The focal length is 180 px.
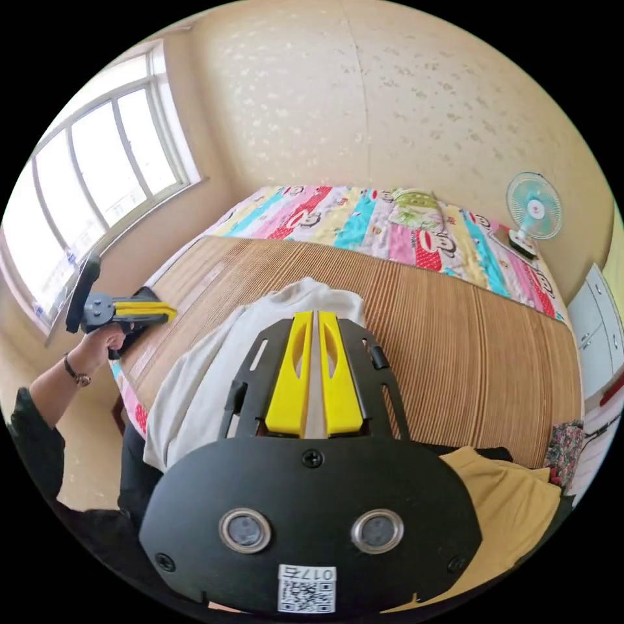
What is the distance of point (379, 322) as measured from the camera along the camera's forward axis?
1.838 feet

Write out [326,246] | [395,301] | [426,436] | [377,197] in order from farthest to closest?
[377,197]
[326,246]
[395,301]
[426,436]

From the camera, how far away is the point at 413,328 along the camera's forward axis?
53.0 centimetres

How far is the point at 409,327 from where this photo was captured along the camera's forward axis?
53.4 cm

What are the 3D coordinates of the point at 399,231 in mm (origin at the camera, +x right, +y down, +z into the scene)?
(493, -484, 883)

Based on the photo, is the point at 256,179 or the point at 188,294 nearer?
the point at 188,294

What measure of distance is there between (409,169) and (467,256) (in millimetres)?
878

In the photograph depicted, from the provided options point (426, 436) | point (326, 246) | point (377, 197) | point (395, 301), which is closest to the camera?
point (426, 436)

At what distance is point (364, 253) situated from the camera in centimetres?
78.2

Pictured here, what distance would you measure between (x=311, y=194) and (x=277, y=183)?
0.542 metres

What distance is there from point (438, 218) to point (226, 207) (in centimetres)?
212.5

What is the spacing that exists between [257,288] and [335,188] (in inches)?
49.77

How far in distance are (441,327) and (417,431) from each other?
340mm

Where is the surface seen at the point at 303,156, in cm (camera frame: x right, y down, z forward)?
(-7.3, -144.9, 125.7)

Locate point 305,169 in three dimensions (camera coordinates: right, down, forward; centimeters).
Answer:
(-5.1, -136.4, 135.1)

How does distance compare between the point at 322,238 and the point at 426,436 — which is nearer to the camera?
the point at 426,436

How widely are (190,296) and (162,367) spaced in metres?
0.373

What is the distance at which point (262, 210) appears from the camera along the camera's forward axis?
125.0 centimetres

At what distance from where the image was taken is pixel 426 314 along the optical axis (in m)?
0.551

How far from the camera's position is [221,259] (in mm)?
918

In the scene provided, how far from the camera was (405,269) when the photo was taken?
0.689m

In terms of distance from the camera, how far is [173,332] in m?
0.651

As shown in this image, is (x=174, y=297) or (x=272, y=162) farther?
(x=272, y=162)
